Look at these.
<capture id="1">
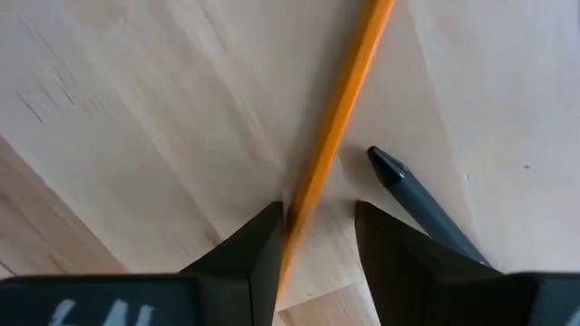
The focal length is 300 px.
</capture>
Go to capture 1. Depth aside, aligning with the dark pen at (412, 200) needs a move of 3 centimetres to the right and 1 centimetre up.
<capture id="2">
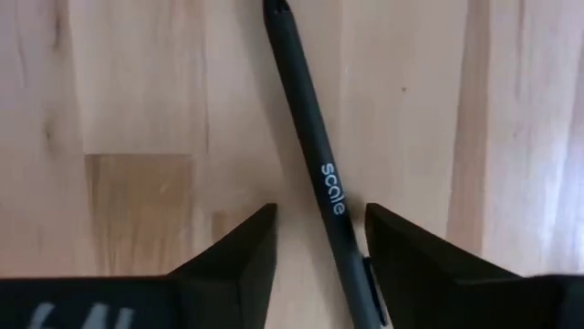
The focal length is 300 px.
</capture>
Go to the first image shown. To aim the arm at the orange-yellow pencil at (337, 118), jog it 0 centimetres to the right and 4 centimetres up.
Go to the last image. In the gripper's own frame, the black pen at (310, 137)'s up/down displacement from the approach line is 3 centimetres up.
